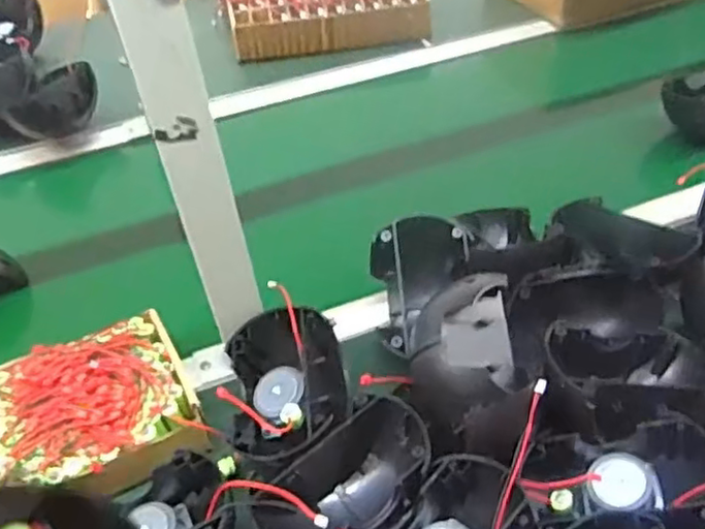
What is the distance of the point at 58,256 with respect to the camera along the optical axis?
2.597 ft

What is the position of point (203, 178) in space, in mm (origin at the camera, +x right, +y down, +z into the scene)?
(-104, -59, 494)

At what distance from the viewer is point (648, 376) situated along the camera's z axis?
0.561 meters

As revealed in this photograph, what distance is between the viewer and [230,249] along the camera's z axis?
0.542 metres

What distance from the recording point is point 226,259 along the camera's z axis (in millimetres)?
545

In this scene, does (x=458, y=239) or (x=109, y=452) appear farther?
(x=458, y=239)

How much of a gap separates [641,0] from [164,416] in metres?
1.001

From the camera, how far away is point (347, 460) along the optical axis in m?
0.524

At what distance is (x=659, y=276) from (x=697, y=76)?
0.422 meters

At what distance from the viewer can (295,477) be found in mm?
493

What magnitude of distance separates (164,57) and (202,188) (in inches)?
3.88

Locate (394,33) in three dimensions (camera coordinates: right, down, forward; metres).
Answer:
(0.067, -0.354, 1.089)

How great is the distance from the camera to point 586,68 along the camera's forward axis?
117.5 centimetres

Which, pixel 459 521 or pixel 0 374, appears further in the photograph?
pixel 0 374

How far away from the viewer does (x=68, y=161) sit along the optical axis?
3.170 ft

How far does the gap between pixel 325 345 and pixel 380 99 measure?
30.23 inches

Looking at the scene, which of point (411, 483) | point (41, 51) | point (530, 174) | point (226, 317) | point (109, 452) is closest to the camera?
point (411, 483)

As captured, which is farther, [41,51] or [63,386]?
[41,51]

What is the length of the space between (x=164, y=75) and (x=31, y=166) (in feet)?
1.971

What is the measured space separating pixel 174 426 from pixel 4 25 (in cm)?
85.0

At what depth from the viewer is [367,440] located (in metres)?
0.533

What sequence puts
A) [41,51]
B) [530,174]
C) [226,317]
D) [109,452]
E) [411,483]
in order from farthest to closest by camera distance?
[41,51], [530,174], [226,317], [109,452], [411,483]

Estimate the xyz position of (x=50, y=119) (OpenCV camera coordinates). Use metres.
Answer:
(-0.390, -0.185, 0.918)
